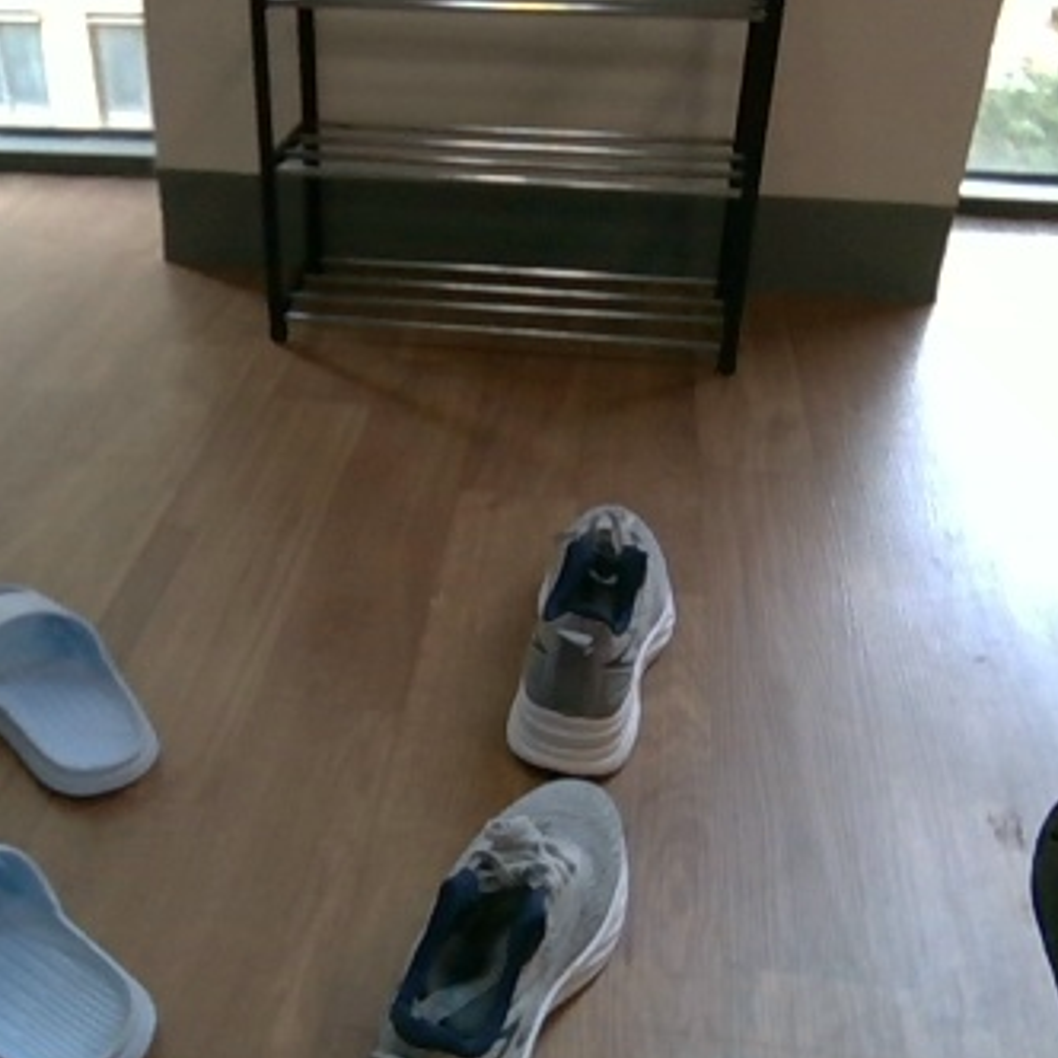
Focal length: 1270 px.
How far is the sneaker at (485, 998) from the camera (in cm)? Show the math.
Physical size ≈ 6.9 cm
Endpoints: (409, 965), (540, 1023)
Apparent size = √((540 - 409)² + (1023 - 965)²) = 143 px
Distance from the camera = focal length × physical size / apparent size = 1270 × 6.9 / 143 = 61.3 cm
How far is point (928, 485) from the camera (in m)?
1.153
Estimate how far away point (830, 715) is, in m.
0.878
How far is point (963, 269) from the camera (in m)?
1.605
